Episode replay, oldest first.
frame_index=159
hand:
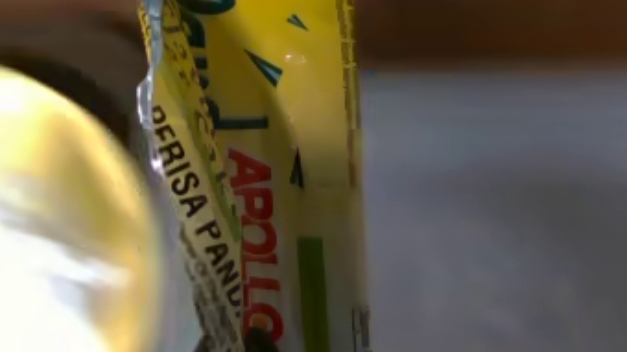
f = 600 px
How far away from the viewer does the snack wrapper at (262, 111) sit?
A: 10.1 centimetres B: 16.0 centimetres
A
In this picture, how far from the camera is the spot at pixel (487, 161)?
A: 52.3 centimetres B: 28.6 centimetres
B
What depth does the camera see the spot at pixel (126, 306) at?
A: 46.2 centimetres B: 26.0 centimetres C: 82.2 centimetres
B
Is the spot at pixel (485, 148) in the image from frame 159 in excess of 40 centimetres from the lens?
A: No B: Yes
A
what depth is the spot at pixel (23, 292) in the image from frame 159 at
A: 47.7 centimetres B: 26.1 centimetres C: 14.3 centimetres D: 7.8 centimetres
B
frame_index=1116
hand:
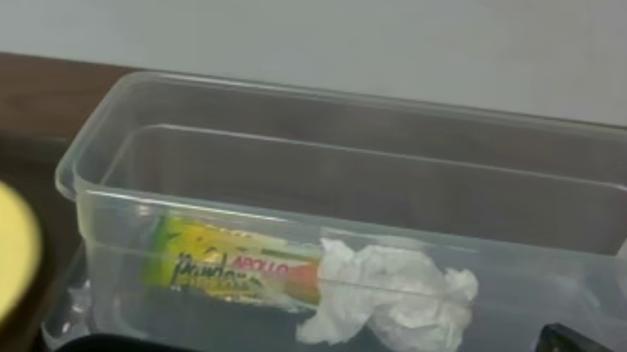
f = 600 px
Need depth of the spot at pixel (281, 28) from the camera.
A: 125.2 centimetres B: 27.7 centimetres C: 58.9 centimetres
C
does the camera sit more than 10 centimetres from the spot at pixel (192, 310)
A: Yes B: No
A
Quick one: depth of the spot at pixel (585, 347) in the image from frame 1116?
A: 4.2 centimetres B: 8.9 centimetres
B
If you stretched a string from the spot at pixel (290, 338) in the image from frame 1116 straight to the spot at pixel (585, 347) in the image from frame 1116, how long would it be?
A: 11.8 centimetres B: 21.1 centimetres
B
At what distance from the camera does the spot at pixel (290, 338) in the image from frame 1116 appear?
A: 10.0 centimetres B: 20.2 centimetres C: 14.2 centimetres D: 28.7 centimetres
D
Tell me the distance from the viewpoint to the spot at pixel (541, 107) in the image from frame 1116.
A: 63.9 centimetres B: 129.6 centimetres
A
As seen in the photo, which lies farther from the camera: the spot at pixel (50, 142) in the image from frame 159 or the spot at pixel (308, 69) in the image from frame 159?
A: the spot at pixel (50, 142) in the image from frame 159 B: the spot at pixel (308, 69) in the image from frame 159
A
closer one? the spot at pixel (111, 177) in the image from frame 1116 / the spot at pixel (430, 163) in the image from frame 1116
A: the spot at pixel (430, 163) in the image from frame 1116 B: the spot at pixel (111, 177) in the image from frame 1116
B
